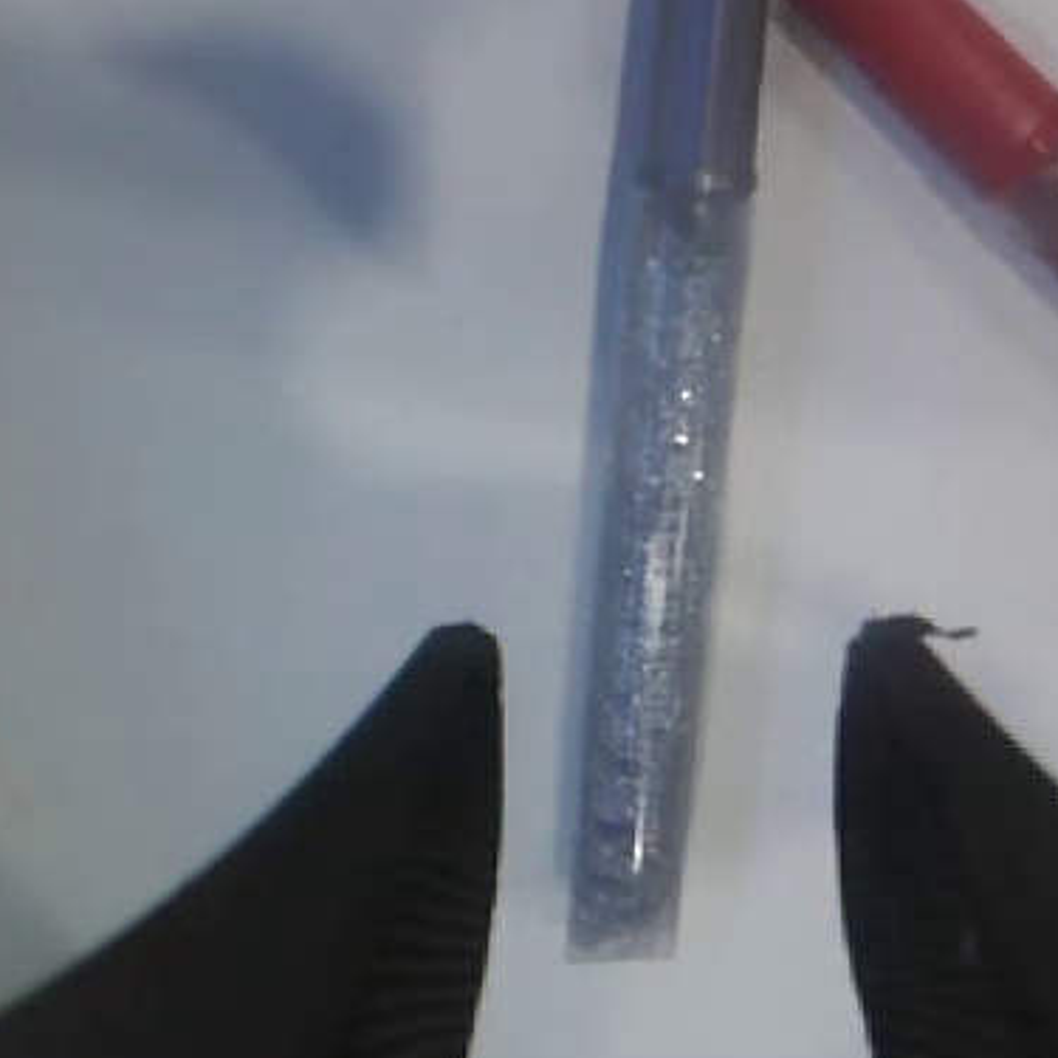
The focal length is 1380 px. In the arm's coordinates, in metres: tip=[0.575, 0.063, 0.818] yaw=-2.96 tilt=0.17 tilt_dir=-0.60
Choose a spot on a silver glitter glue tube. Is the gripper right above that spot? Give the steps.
Silver glitter glue tube: pixel (670, 433)
Spot straight below the gripper: (711, 527)
Gap right in the picture: about -0.005 m
Gap up in the picture: about 0.012 m
Picture right, in the arm's axes = (cos(yaw), sin(yaw)) = (cos(-2.96), sin(-2.96)) = (-0.984, -0.181)
Picture up, in the arm's axes = (-sin(yaw), cos(yaw)) = (0.181, -0.984)
Move = gap right * picture right + gap up * picture up = -0.005 * (-0.984, -0.181) + 0.012 * (0.181, -0.984) = (0.007, -0.011) m
Goal = tip + move = (0.575, 0.063) + (0.007, -0.011) = (0.582, 0.052) m
Distance to move = sqrt(0.007^2 + (-0.011)^2) = 0.013 m
Lined up (within 0.02 m)? 0.013 < 0.02, so yes
